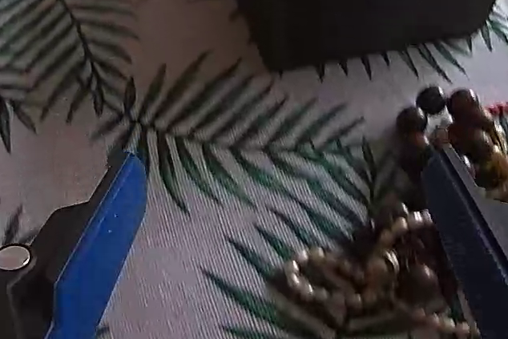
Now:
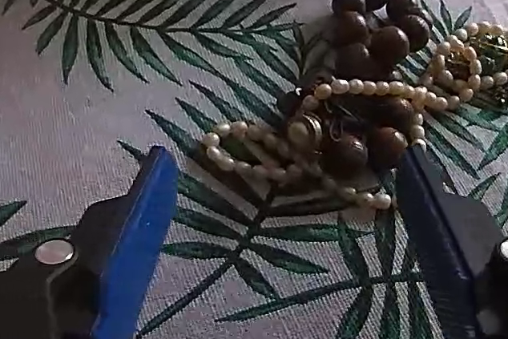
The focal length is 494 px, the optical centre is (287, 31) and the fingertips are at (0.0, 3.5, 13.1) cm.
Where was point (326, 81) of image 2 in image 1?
[400, 214]
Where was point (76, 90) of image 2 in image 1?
[151, 212]
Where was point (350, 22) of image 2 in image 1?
[416, 144]
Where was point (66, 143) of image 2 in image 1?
[145, 268]
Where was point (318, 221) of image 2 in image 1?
out of view
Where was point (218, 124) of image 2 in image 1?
[297, 251]
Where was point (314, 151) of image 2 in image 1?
[391, 283]
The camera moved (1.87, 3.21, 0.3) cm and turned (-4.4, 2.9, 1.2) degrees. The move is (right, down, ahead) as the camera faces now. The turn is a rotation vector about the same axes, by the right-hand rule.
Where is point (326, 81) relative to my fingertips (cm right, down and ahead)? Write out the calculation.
Same point in image 1: (400, 214)
Lens distortion: too large to triangulate
Depth ≈ 15.6 cm
Right of the camera = (x - centre x) · depth / focal length = (326 - 287) · 15.6 / 494 = 1.2 cm
Down from the camera = (y - centre y) · depth / focal length = (81 - 31) · 15.6 / 494 = 1.6 cm
Offset = (right, down, depth) - fingertips = (1.2, 1.6, 15.6) - (0.0, 3.5, 13.1) = (1.2, -1.9, 2.5) cm
Would the fingertips close on that exact spot? no
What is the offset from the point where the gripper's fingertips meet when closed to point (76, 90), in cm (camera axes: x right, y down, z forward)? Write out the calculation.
Same point in image 1: (151, 212)
Lens distortion: too large to triangulate
Depth ≈ 16.0 cm
Right of the camera ≈ -7.4 cm
Down from the camera ≈ 2.0 cm
Offset = (right, down, depth) - fingertips = (-7.4, 2.0, 16.0) - (0.0, 3.5, 13.1) = (-7.4, -1.5, 2.9) cm
Would the fingertips close on that exact spot? no
